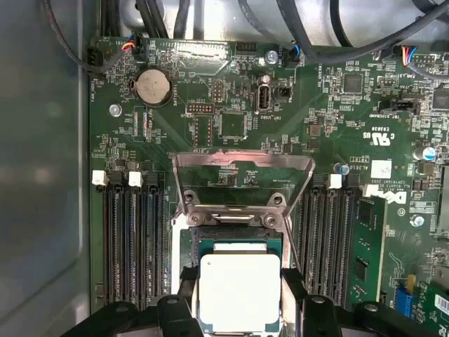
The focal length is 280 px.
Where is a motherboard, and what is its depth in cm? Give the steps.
Pixel: (365, 119)
Endpoints: (92, 175), (443, 175)
Size in pixels = 443 - 92 = 351 px
Physical size ≈ 22.1 cm
Depth = focal length * physical size / size in pixels = 280 * 22.1 / 351 = 17.6 cm
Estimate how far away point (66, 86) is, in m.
0.150
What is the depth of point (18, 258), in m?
0.117
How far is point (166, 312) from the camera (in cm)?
9.8
